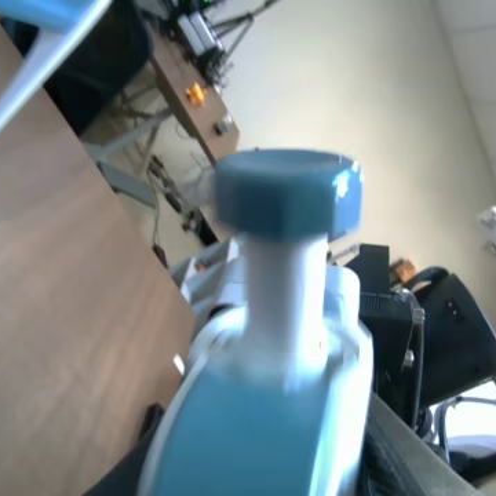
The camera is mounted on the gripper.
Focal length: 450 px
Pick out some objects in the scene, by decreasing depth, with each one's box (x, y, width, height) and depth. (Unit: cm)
1. orange object: [186, 83, 21, 23]; 236.0 cm
2. black office chair: [1, 0, 152, 135]; 142.7 cm

